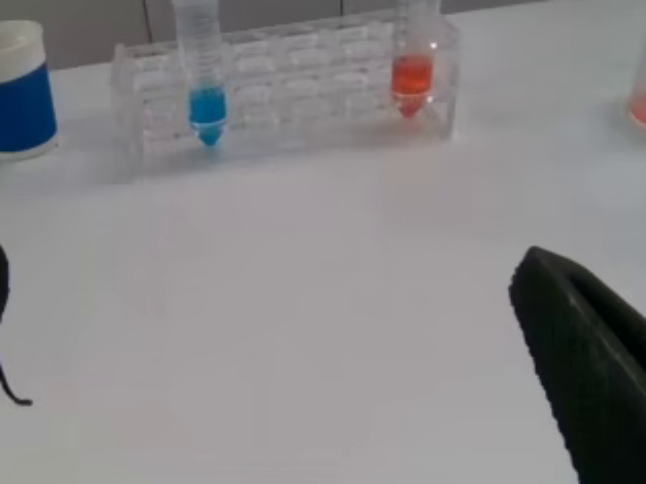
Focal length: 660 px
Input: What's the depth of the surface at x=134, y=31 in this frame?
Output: About 1346 mm
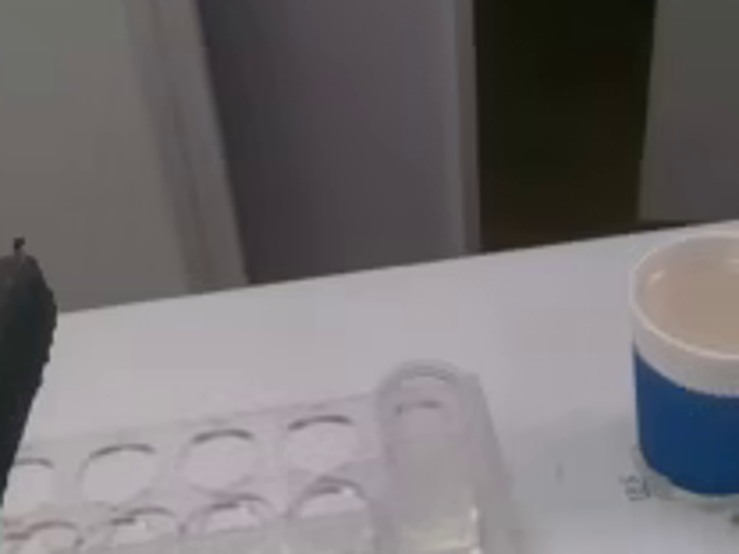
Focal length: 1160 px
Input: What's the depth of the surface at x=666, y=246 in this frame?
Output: About 452 mm
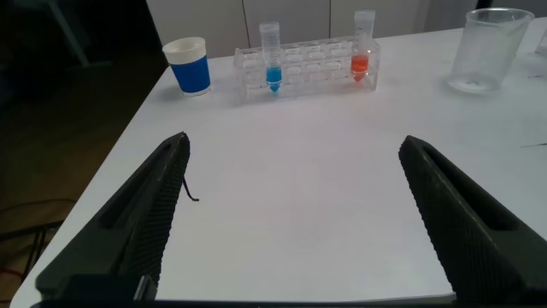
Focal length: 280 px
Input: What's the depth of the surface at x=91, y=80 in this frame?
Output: About 2722 mm
